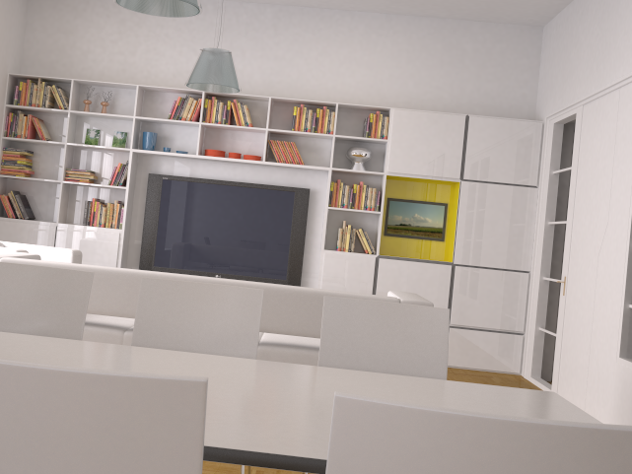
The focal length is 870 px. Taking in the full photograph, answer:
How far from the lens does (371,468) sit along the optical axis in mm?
1310

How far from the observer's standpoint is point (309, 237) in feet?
29.3

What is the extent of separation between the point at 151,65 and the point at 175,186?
1.32 meters

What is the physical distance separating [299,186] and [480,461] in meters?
7.71

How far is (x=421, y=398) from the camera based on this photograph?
251 cm

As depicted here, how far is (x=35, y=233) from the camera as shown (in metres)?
8.62

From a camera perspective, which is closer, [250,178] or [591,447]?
[591,447]

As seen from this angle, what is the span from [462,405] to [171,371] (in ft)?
2.72

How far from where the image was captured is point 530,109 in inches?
356

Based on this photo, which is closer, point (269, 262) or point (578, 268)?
point (578, 268)

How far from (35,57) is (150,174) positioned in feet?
5.85

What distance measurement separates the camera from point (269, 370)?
2723mm

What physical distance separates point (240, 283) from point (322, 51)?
4746 mm

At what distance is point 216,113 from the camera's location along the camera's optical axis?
8.69m

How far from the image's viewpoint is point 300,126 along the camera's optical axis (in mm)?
8726

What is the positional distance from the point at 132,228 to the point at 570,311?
4.34m

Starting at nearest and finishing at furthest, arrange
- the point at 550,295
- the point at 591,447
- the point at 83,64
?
the point at 591,447, the point at 550,295, the point at 83,64

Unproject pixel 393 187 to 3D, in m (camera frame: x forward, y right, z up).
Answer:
(8.94, 0.79, 0.50)

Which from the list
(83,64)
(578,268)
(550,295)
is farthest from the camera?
(83,64)

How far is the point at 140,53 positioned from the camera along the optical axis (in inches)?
355

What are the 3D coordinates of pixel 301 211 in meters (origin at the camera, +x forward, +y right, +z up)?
(8.85, -0.15, 0.26)

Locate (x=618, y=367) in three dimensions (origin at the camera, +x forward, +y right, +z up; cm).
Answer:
(609, 204, -88)

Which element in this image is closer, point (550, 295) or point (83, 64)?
point (550, 295)
